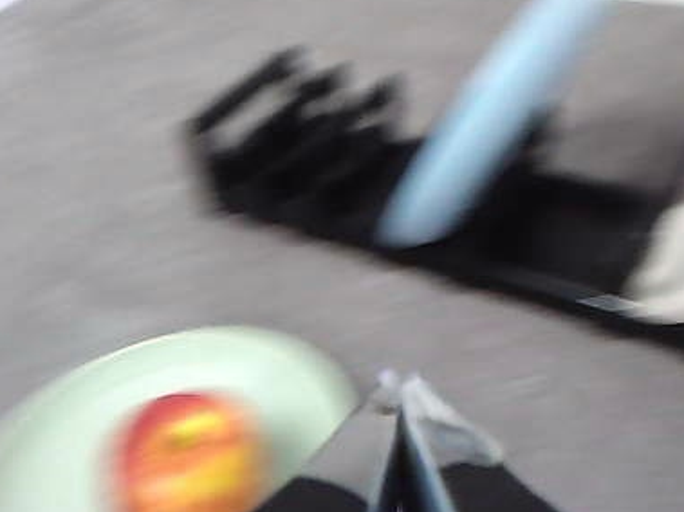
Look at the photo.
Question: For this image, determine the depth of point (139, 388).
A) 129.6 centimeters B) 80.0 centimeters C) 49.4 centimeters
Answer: C

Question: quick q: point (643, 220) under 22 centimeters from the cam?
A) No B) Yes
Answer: A

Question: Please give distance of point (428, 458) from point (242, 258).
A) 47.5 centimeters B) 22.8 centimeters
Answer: A

